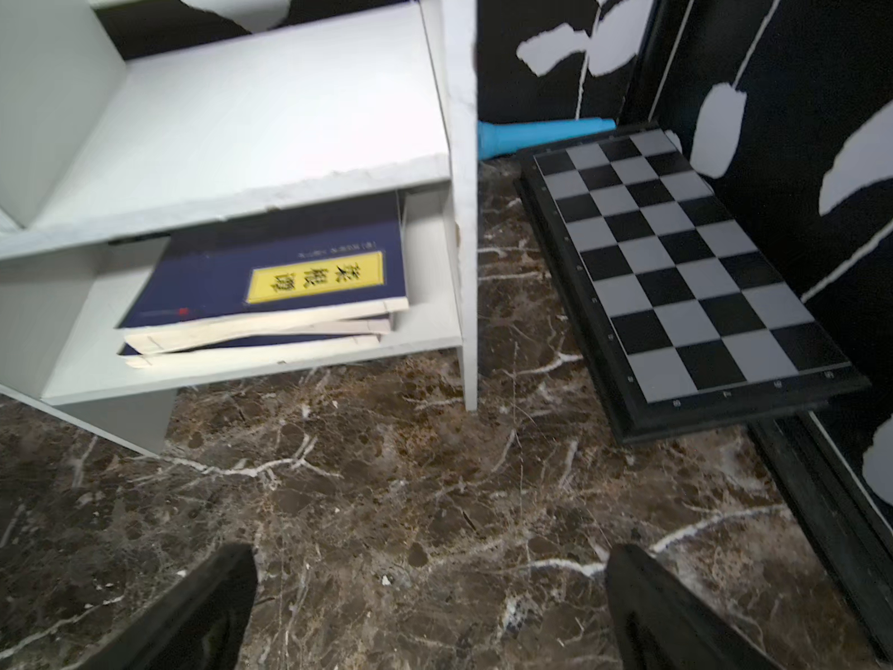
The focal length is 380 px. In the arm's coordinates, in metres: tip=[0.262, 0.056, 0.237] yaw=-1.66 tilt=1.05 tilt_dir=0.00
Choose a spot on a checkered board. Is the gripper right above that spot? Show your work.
Checkered board: at (706, 350)
Going straight down, the gripper lands at: (473, 593)
Offset right in the image ≈ 0.206 m
Offset up in the image ≈ 0.162 m
Image right, in the arm's axes = (cos(yaw), sin(yaw)) = (cos(-1.66), sin(-1.66)) = (-0.089, -0.996)
Image up, in the arm's axes = (-sin(yaw), cos(yaw)) = (0.996, -0.089)
Move = offset right · image right + offset up · image up = 0.206 · (-0.089, -0.996) + 0.162 · (0.996, -0.089) = (0.143, -0.220) m
New position = tip + move = (0.262, 0.056) + (0.143, -0.220) = (0.405, -0.164) m
Distance to move = √(0.143² + (-0.220)²) = 0.262 m
Lined up (within 0.02 m)? 0.262 ≥ 0.02, so no
